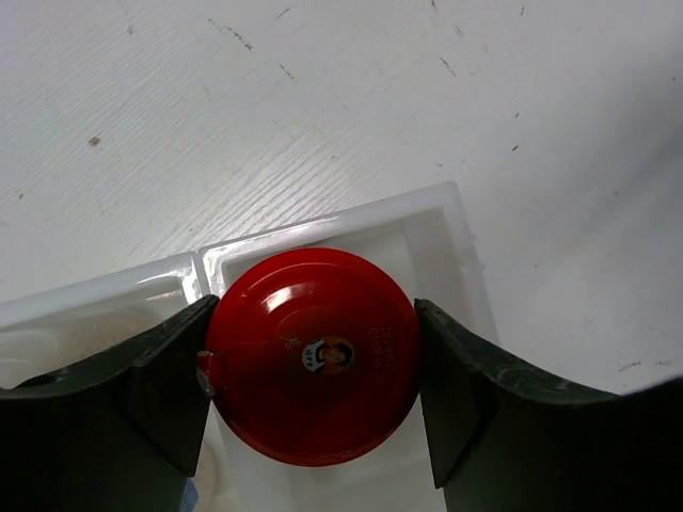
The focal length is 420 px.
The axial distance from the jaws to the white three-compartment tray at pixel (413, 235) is 10 centimeters.
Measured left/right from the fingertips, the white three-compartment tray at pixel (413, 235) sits 6 centimeters right.
